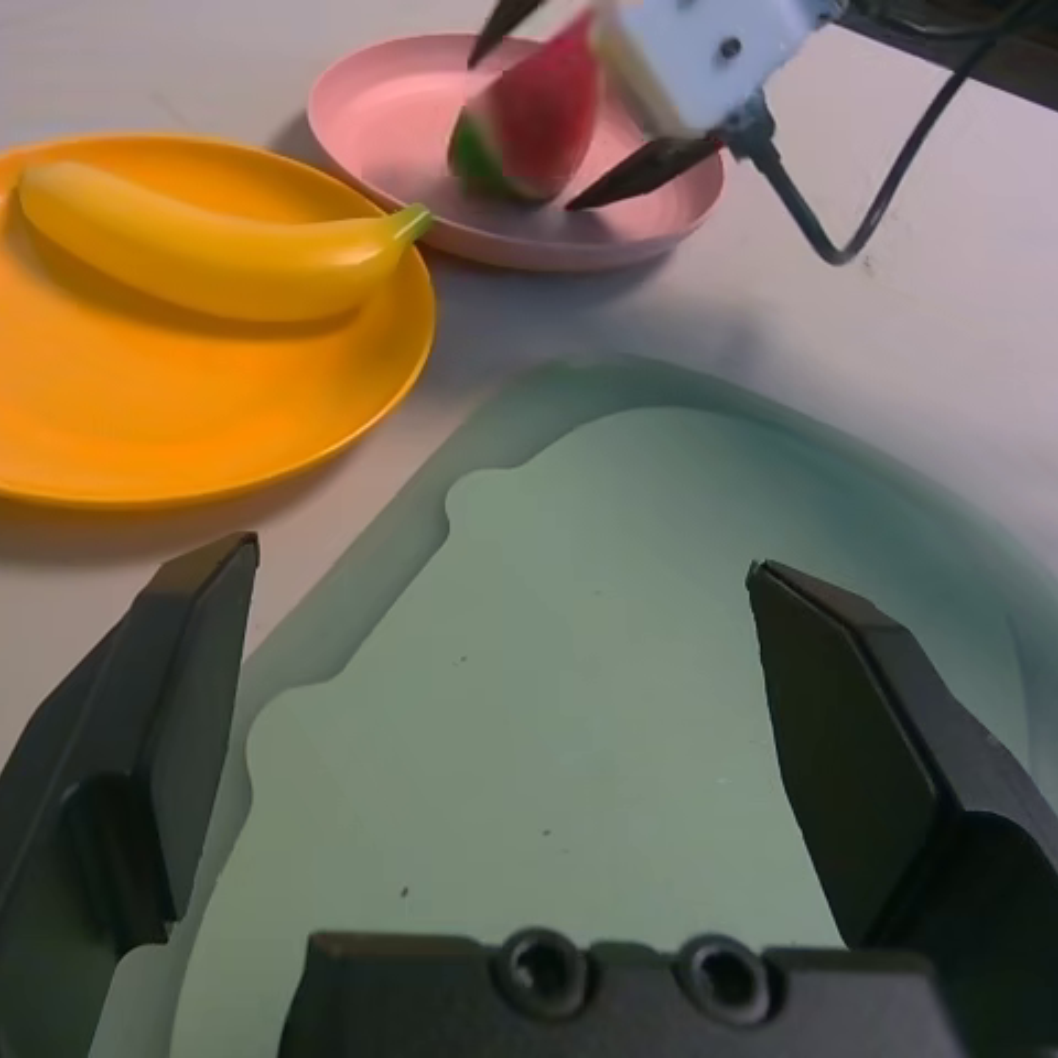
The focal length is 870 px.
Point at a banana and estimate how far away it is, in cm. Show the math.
Pixel: (199, 258)
Opposite edges: (33, 225), (392, 270)
Size in pixels = sqrt((392 - 33)**2 + (270 - 225)**2) = 362 px
Actual size ~ 13.4 cm
Distance = focal length * actual size / size in pixels = 870 * 13.4 / 362 = 32.2 cm
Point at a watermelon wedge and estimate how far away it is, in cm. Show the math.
Pixel: (523, 137)
Opposite edges: (504, 73), (580, 164)
Size in pixels = sqrt((580 - 504)**2 + (164 - 73)**2) = 119 px
Actual size ~ 4.8 cm
Distance = focal length * actual size / size in pixels = 870 * 4.8 / 119 = 35.1 cm
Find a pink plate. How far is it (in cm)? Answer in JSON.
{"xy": [384, 104], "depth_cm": 42.5}
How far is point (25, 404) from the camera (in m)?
0.28
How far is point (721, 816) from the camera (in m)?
0.22
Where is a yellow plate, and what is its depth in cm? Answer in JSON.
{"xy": [27, 375], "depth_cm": 28.5}
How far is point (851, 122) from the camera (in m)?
0.51
